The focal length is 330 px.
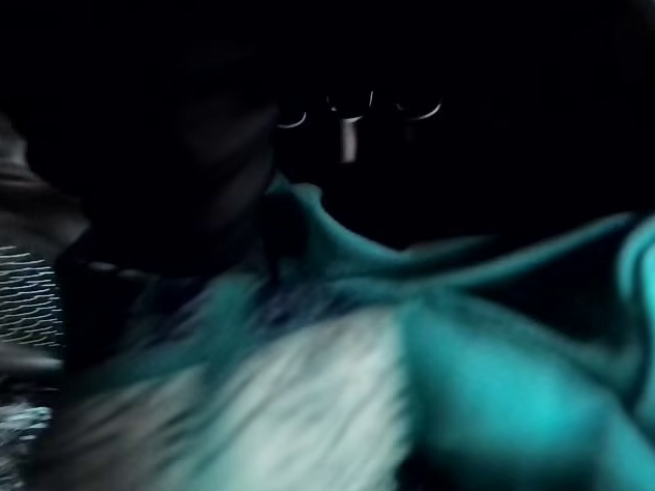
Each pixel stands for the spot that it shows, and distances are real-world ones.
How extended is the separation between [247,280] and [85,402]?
0.108 feet

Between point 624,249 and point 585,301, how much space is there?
14mm

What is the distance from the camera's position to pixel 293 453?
4.6 centimetres

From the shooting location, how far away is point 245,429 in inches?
1.85

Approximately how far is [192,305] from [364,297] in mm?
33

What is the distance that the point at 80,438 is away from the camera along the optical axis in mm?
47

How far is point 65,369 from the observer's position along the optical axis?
0.06m

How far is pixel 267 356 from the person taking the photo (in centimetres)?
5.3

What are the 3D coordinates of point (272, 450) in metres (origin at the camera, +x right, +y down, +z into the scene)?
(-0.008, 0.030, 0.046)

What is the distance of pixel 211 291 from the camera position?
62 mm

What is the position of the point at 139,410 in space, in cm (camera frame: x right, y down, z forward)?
(-3.0, 2.6, 5.0)

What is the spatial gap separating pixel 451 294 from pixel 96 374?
66 mm

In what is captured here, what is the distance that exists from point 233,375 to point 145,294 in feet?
0.09

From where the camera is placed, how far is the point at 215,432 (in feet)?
0.15

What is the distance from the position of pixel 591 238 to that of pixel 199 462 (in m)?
0.08

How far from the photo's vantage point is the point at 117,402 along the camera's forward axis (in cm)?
5.0

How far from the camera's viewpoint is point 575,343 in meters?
0.06

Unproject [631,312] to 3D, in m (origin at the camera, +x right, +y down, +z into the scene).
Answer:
(0.058, 0.013, 0.065)
